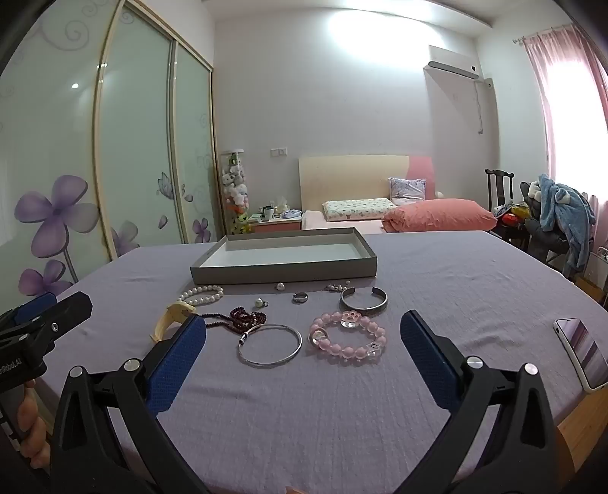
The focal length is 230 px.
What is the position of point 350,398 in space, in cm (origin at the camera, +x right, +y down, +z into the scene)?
(4.0, 13.0, 16.8)

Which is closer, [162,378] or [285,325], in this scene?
[162,378]

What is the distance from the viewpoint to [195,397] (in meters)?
0.169

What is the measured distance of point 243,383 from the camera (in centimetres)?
19.1

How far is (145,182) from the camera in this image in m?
1.208

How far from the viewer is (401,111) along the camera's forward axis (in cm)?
213.3

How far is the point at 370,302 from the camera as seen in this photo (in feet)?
1.026

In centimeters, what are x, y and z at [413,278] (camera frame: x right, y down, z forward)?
(18.5, 5.3, 36.4)

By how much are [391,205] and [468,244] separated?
5.492 feet

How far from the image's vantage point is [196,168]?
6.228 ft

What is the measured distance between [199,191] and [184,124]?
0.638m

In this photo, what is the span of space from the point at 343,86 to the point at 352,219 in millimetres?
1499

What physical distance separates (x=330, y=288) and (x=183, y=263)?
0.367 metres

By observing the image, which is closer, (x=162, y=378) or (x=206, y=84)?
(x=162, y=378)

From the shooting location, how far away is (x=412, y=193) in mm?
2212

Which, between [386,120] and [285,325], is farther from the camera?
[386,120]

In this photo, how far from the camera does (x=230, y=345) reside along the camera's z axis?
0.245 m

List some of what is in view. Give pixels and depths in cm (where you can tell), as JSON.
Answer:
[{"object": "phone", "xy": [583, 352]}, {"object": "grey shallow box", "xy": [283, 272], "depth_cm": 38.3}, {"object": "pearl bracelet", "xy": [201, 295]}, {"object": "pink bead bracelet", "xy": [348, 338]}, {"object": "yellow watch", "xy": [169, 317], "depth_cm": 25.9}, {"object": "thin silver bangle", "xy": [270, 344]}]
